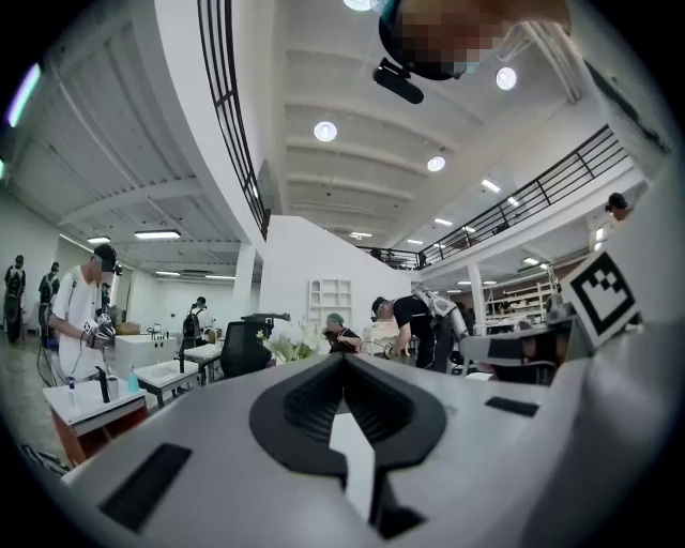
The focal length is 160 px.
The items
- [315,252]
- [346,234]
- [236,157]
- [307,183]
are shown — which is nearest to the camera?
[236,157]

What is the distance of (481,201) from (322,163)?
7395 millimetres

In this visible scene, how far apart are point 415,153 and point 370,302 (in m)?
5.725

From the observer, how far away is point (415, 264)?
290.78 inches

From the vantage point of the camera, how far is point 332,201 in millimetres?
7478

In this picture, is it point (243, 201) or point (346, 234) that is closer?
point (243, 201)

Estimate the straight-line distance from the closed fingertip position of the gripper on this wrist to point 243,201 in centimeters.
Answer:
311.0

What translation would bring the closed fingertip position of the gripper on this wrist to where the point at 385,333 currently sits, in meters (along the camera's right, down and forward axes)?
(1.072, 1.465, 3.681)

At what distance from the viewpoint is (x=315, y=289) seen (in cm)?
391.1

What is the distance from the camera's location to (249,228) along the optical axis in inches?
109.22

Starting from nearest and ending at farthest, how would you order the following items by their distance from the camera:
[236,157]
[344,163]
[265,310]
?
1. [236,157]
2. [265,310]
3. [344,163]

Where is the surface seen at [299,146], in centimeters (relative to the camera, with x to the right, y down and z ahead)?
(-149.7, -439.4, 465.8)

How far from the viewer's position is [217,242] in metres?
3.241

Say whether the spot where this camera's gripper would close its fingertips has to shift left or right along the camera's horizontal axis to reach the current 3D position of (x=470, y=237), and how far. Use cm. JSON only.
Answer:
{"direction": "right", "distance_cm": 478.7}

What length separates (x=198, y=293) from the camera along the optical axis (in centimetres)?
507.8

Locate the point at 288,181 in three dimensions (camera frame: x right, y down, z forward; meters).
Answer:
(-2.250, -3.812, 6.036)

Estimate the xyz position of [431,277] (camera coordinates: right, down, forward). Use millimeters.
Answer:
(3682, 219, 6136)

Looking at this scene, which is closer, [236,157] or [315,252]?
[236,157]

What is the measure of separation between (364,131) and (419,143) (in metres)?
2.046

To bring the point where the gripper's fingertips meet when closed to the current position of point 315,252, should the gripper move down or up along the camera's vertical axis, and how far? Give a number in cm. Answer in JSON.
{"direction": "up", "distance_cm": 60.0}

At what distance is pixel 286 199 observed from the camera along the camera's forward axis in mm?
6473

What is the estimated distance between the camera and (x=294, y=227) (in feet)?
14.183

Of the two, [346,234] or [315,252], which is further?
[346,234]

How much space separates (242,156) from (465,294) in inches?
486.08

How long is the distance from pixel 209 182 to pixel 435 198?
7653mm

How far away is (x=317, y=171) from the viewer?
5.867m

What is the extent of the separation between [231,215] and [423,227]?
877.5cm
